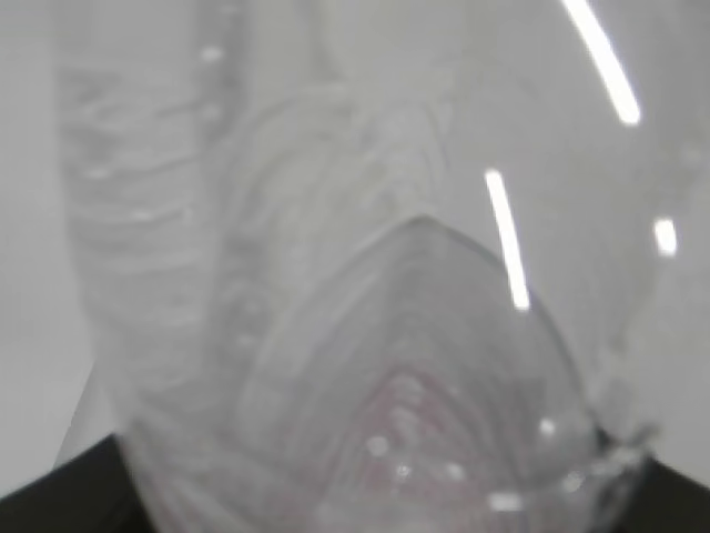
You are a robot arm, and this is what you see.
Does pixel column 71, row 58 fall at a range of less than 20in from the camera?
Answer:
Yes
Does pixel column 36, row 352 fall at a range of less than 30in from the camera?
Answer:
Yes
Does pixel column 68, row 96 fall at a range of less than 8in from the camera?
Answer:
No
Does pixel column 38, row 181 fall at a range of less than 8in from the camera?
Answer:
No
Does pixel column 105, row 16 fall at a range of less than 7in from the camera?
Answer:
No
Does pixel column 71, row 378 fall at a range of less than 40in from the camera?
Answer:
Yes
